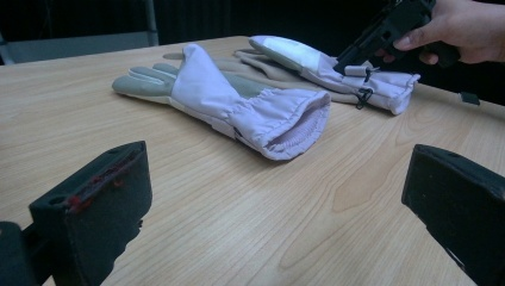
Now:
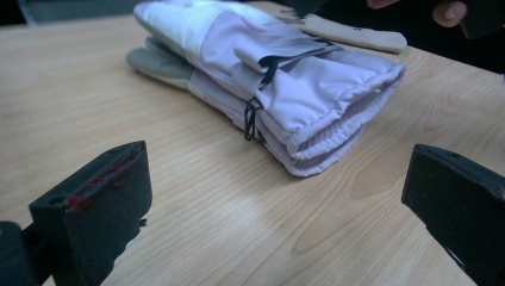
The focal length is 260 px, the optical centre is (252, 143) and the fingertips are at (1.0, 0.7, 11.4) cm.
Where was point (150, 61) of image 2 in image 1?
[134, 85]
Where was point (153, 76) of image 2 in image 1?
[137, 99]
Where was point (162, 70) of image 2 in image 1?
[145, 91]
